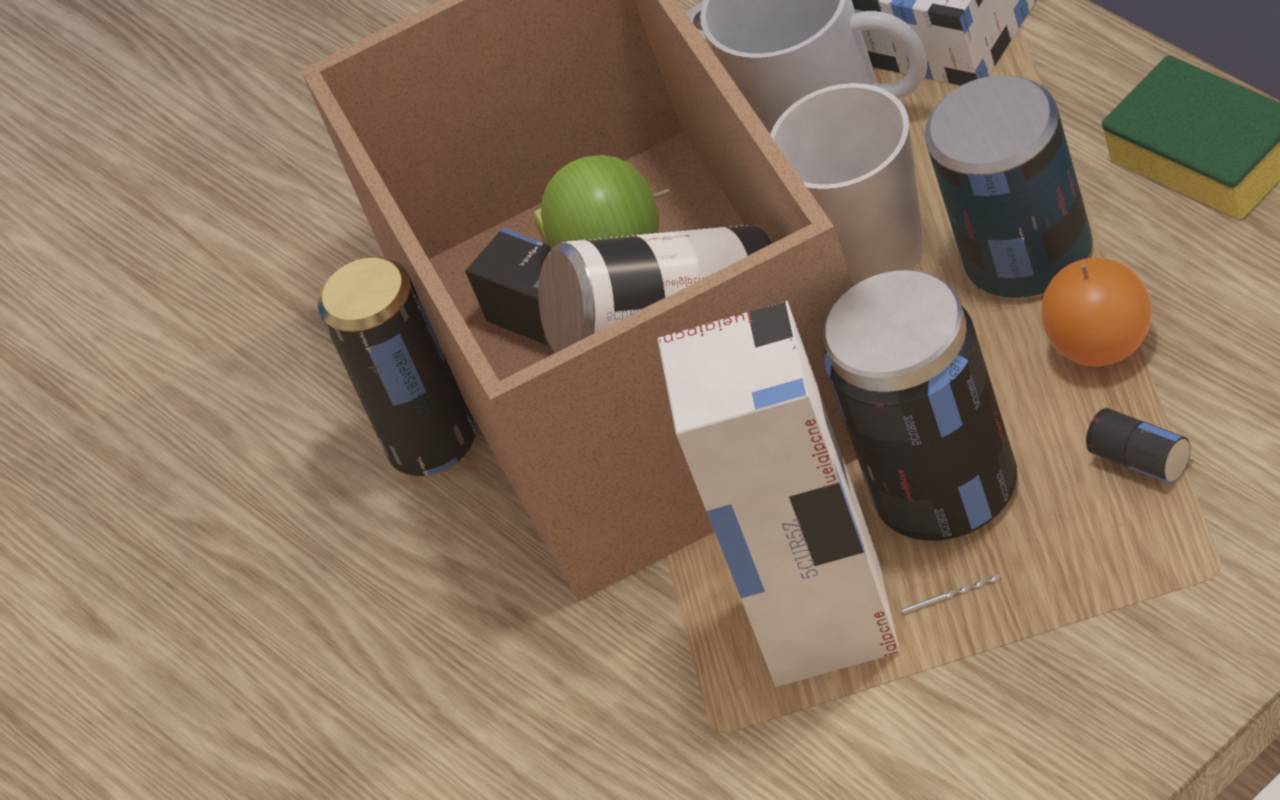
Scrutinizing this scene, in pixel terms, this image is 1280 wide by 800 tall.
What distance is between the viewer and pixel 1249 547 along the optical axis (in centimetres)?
229.4

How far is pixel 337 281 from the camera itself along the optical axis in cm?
240.7

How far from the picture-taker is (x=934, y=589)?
233.0 centimetres

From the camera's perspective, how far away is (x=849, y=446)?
239.5 cm

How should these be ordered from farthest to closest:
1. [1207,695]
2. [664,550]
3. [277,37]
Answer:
[277,37]
[664,550]
[1207,695]

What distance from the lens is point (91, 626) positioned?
2.473 m

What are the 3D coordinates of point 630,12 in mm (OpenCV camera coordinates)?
(-5, -223, 2530)

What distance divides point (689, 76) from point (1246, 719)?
1.646 ft

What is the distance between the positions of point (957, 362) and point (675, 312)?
14.8 cm

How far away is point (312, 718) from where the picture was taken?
238.5cm

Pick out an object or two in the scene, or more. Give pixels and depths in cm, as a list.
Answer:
- can [1008,184]: 237.7 cm

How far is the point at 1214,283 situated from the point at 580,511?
377mm

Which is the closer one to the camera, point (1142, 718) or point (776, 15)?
point (1142, 718)

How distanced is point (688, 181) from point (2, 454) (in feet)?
1.421

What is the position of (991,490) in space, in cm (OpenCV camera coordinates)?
(18.6, 4.8, 233.0)

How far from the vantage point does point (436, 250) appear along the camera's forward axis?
8.491ft

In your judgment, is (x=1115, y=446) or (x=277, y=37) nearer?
(x=1115, y=446)

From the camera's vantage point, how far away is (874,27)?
8.220 ft
